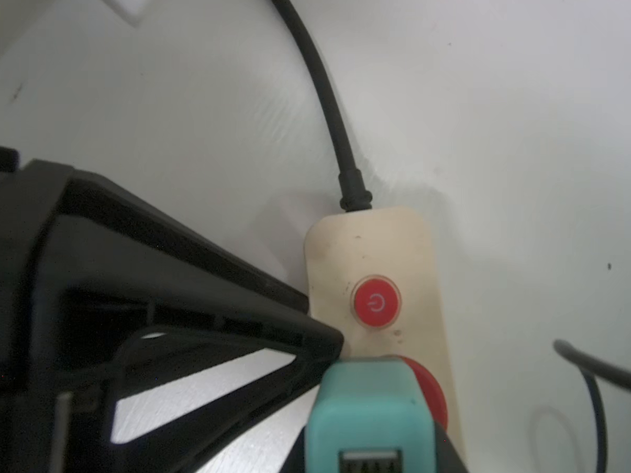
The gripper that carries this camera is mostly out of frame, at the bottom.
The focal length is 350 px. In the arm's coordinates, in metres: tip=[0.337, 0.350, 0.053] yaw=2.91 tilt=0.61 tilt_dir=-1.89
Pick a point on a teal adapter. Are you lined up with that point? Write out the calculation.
Teal adapter: pixel (368, 419)
Where the gripper would land if lowered straight down: (370, 445)
Offset right in the image ≈ -0.002 m
Offset up in the image ≈ 0.013 m
Image right, in the arm's axes = (cos(yaw), sin(yaw)) = (cos(2.91), sin(2.91)) = (-0.973, 0.230)
Image up, in the arm's axes = (-sin(yaw), cos(yaw)) = (-0.230, -0.973)
Move = offset right · image right + offset up · image up = -0.002 · (-0.973, 0.230) + 0.013 · (-0.230, -0.973) = (-0.001, -0.013) m
Target = tip + move = (0.337, 0.350) + (-0.001, -0.013) = (0.336, 0.337) m
Length of the move = √((-0.001)² + (-0.013)²) = 0.013 m
Lined up (within 0.02 m)? 0.013 < 0.02, so yes
